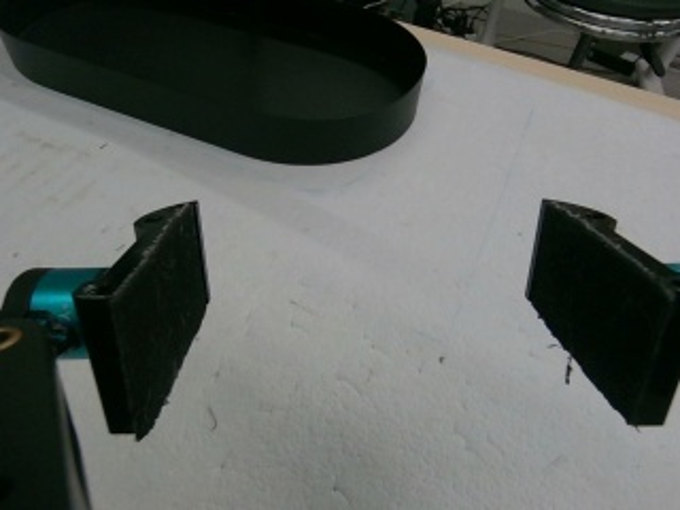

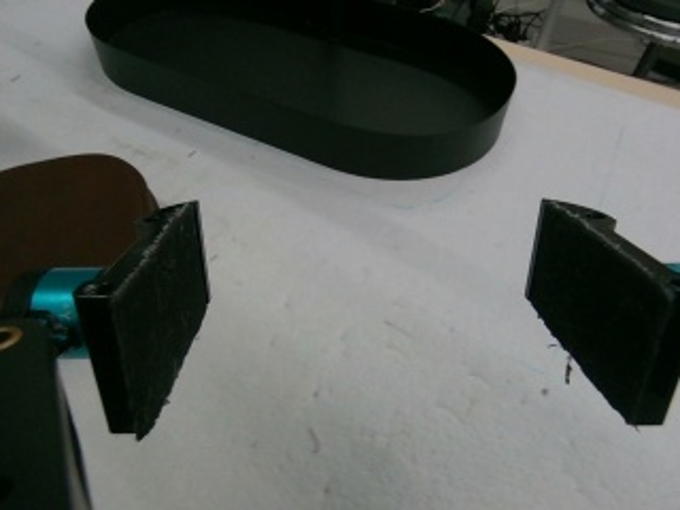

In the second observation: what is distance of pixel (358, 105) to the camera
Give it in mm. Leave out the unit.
303
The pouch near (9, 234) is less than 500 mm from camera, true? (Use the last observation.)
yes
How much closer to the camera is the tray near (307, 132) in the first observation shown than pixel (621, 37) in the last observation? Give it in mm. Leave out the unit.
1672
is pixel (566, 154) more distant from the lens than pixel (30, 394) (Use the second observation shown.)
yes
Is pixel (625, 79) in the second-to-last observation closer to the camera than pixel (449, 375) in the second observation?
no
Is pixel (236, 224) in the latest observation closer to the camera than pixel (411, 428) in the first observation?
no
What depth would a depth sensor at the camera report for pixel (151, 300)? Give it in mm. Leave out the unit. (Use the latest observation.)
82
